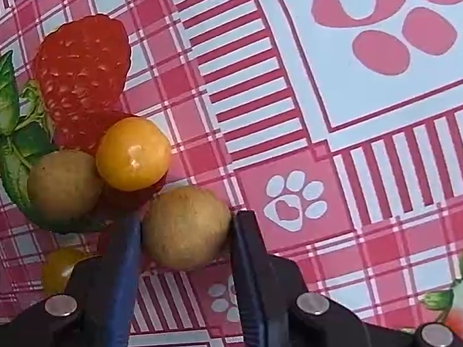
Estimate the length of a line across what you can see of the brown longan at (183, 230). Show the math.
Actual size ≈ 2.5 cm
Edges: (176, 270), (193, 185)
Apparent size = √((193 - 176)² + (270 - 185)²) = 87 px
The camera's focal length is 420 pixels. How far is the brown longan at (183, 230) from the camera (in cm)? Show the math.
Distance from the camera = focal length · actual size / apparent size = 420 · 2.5 / 87 = 12.1 cm
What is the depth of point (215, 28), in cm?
13.0
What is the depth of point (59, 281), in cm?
14.2
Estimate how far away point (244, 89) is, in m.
0.13
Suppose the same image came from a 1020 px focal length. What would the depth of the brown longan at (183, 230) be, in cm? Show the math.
Distance from the camera = focal length · actual size / apparent size = 1020 · 2.5 / 87 = 29.3 cm
